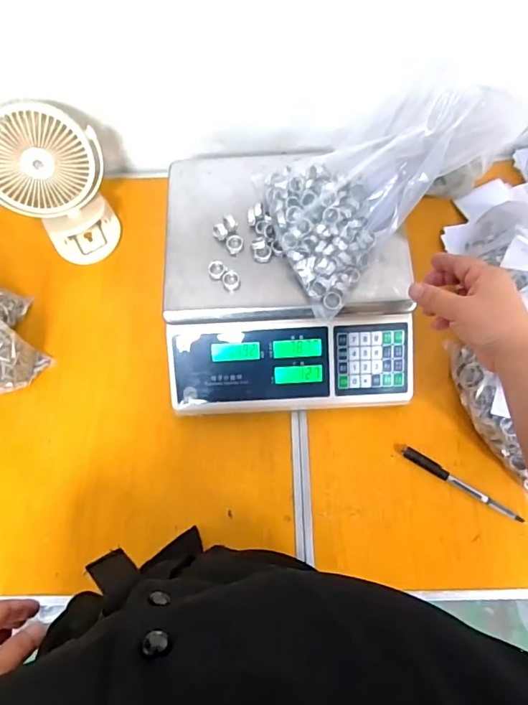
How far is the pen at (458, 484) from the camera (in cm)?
56.7
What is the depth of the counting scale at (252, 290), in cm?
60.7
